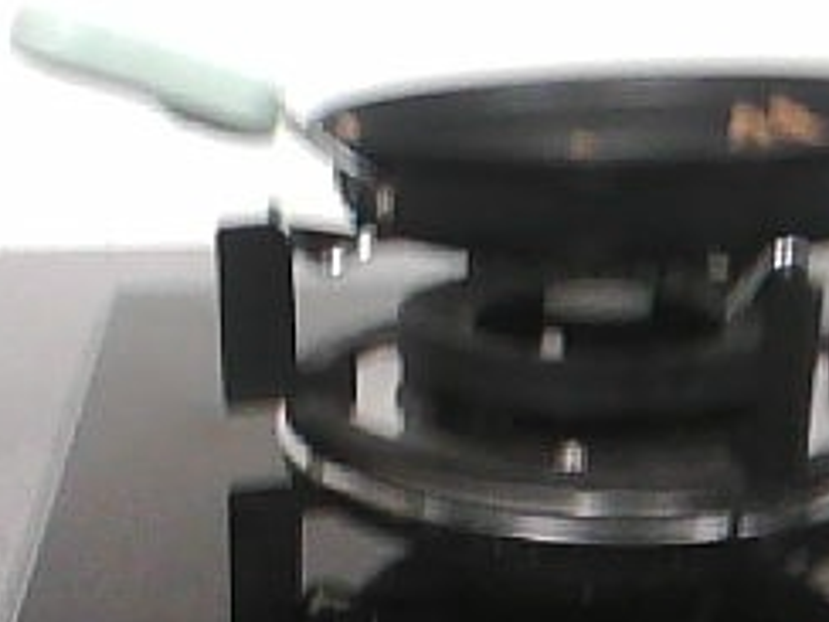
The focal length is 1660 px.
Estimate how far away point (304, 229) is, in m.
0.43
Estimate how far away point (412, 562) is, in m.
0.39
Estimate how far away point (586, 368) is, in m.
0.41
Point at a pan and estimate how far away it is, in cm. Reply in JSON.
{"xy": [708, 181], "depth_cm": 35.8}
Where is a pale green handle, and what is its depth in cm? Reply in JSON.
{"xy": [232, 100], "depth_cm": 38.1}
